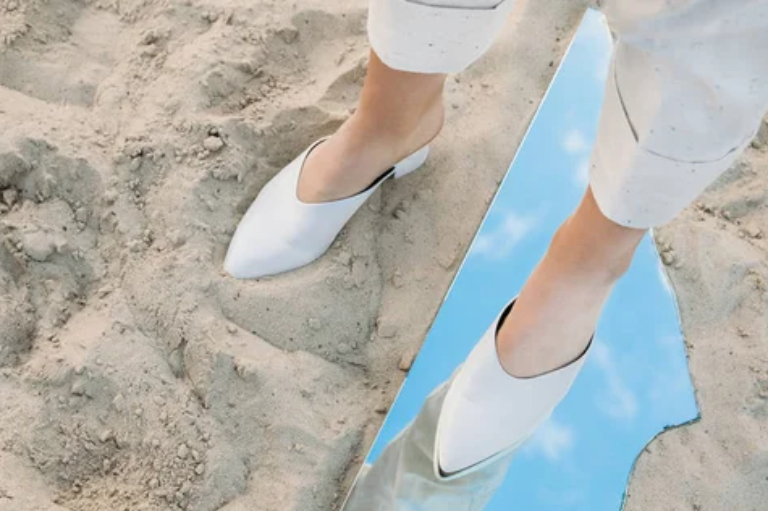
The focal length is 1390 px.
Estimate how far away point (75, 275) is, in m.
1.432
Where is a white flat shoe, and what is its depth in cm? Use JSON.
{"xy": [296, 222], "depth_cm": 143.8}
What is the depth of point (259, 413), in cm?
137.1
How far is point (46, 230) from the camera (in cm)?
143.5
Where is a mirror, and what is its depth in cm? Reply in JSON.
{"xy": [582, 432], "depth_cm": 141.5}
